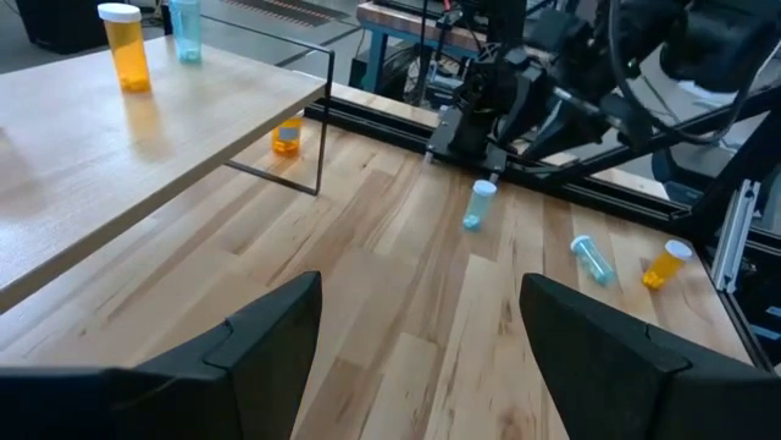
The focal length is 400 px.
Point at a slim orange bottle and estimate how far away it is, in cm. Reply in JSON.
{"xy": [676, 254], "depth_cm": 44.9}
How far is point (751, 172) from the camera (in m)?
0.514
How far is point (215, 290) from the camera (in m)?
0.365
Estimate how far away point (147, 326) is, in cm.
32.4
